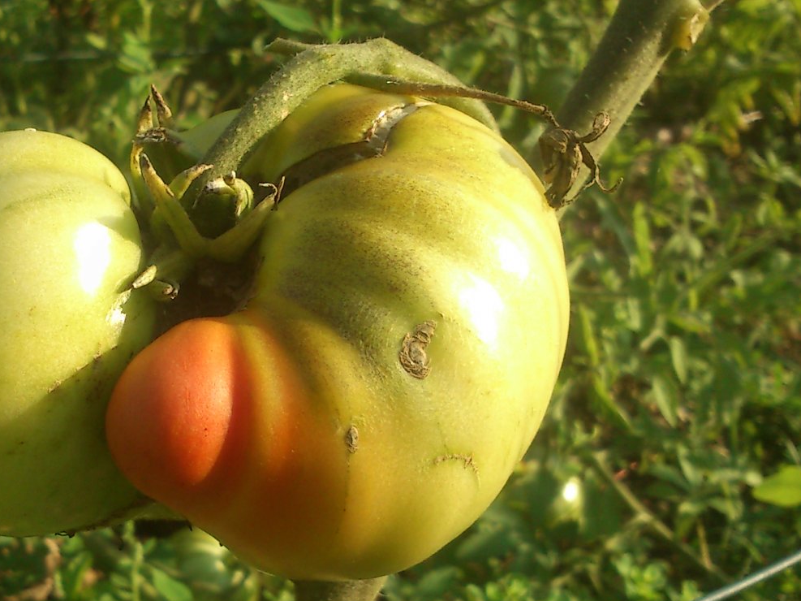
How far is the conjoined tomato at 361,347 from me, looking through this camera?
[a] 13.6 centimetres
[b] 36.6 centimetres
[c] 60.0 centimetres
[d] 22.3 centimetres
d
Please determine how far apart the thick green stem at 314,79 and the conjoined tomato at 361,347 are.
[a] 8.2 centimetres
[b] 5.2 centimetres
b
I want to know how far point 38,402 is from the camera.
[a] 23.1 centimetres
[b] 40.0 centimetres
a
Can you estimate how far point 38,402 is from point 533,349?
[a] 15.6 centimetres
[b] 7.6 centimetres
b
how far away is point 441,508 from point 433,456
0.9 centimetres
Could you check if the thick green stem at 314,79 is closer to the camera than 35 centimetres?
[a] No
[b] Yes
b
